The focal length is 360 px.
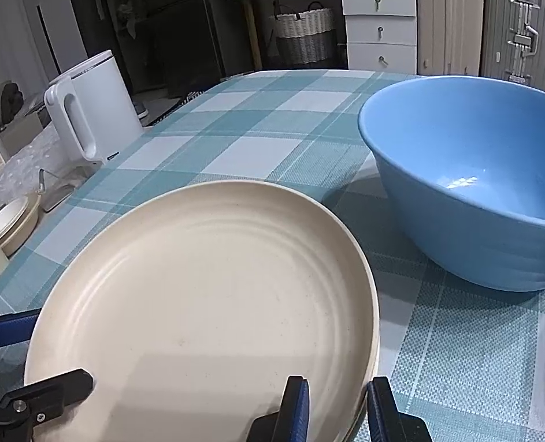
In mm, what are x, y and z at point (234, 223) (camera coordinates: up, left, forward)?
(-1, 22, 208)

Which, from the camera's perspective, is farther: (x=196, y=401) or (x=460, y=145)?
(x=460, y=145)

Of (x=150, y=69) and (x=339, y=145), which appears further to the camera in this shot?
(x=150, y=69)

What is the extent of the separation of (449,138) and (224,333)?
0.213 metres

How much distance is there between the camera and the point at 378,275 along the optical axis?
8.68 inches

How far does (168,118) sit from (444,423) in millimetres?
578

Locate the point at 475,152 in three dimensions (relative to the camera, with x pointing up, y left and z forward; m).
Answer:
(0.062, -0.156, 0.246)

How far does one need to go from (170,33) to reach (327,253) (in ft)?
8.626

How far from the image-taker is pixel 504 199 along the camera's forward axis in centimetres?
23.5

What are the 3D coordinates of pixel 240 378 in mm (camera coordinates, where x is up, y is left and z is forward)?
(-72, 17, 152)

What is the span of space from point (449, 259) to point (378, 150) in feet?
0.223

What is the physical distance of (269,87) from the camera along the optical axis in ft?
1.894

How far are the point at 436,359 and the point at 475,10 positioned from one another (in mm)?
1826

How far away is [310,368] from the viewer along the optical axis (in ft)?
0.474

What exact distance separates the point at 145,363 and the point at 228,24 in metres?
2.393

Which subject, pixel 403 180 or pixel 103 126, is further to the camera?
pixel 103 126

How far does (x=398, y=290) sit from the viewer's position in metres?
0.208

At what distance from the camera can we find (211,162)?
0.391 metres

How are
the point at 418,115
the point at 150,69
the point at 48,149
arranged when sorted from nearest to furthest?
the point at 418,115 → the point at 48,149 → the point at 150,69

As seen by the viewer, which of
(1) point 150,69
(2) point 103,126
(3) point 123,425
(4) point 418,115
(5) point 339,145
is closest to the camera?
(3) point 123,425

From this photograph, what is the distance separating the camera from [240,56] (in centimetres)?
227.1

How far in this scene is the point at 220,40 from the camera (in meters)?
2.116

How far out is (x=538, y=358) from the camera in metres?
0.148
